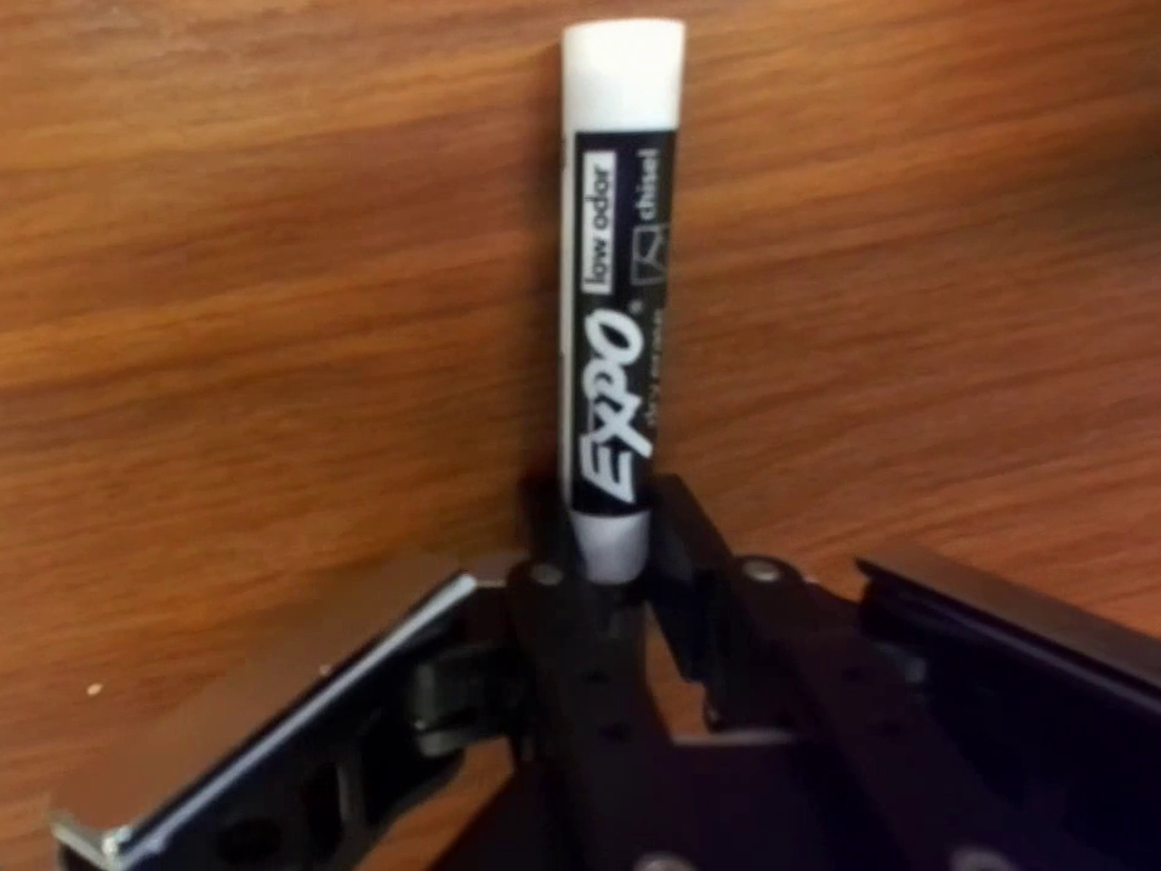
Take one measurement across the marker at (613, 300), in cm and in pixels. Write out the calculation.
Physical size ≈ 1.6 cm
Endpoints: (561, 300), (663, 301)
Size in pixels = √((663 - 561)² + (301 - 300)²) = 102 px
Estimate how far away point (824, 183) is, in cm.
15.0
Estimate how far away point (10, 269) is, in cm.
14.3
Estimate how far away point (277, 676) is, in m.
0.105
